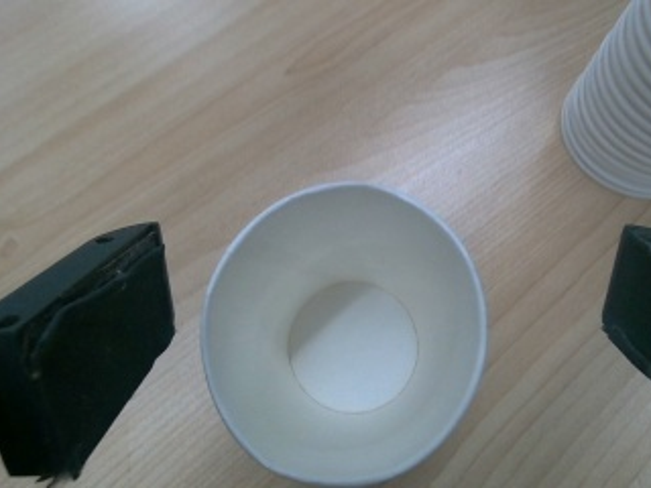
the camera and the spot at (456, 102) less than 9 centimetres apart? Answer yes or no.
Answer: no
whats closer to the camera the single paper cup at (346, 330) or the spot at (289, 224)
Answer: the spot at (289, 224)
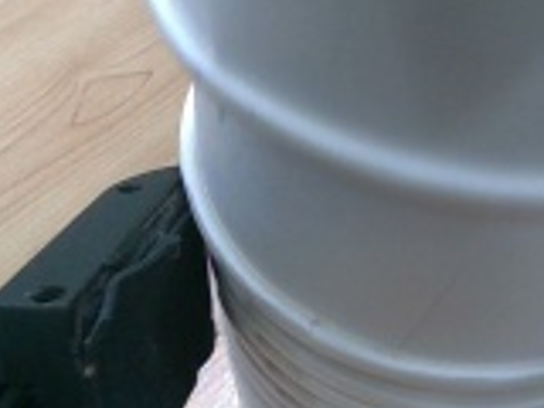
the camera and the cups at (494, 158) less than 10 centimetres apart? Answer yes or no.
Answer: yes
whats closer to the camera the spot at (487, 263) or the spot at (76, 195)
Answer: the spot at (487, 263)
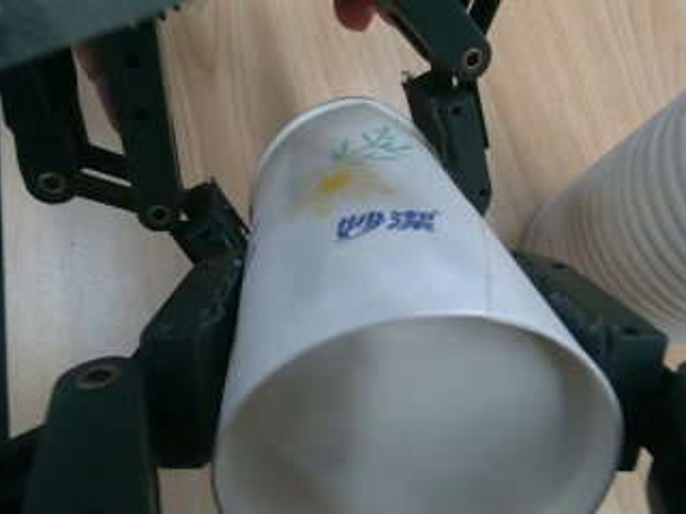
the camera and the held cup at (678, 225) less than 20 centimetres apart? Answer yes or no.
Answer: yes
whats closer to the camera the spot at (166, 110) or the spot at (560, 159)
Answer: the spot at (166, 110)
